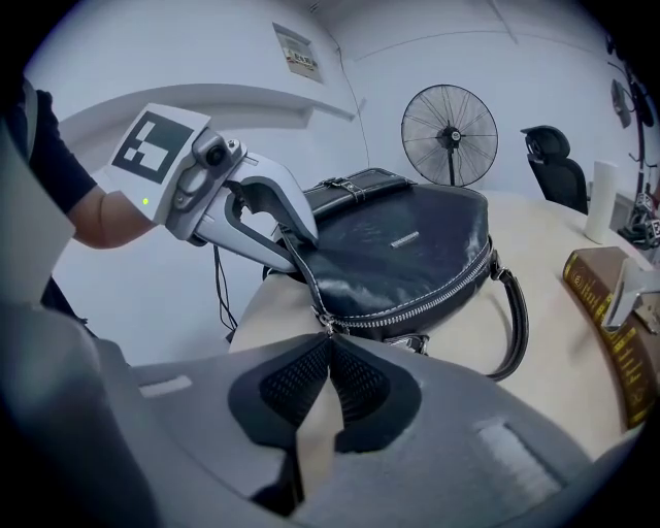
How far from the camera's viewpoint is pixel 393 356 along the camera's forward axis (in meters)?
0.066

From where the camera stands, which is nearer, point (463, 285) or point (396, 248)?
point (463, 285)

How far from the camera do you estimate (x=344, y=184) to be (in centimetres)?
23.2

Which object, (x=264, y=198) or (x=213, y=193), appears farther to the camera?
(x=264, y=198)

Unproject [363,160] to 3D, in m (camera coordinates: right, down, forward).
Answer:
(0.318, -0.959, 1.351)

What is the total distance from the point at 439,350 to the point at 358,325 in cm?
9.9

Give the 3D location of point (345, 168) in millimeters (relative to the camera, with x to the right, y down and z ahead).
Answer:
(133, -792, 1249)

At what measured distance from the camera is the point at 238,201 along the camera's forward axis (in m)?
0.144

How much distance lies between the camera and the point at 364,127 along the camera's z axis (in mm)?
1207

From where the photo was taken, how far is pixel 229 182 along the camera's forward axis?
0.121 meters

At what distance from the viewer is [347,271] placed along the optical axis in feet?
0.381

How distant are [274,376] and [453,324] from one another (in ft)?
0.564

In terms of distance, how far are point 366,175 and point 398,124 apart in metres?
1.453

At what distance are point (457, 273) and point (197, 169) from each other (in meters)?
0.232

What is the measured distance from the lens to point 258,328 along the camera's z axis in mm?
215

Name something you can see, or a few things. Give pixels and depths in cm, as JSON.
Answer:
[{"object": "silver zipper", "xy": [434, 300], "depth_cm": 9.8}, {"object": "bag", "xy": [403, 254], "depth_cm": 13.6}, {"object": "floor fan", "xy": [450, 135], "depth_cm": 75.5}]

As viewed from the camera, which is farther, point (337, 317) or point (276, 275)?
point (276, 275)

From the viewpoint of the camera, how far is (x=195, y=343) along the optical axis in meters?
0.519
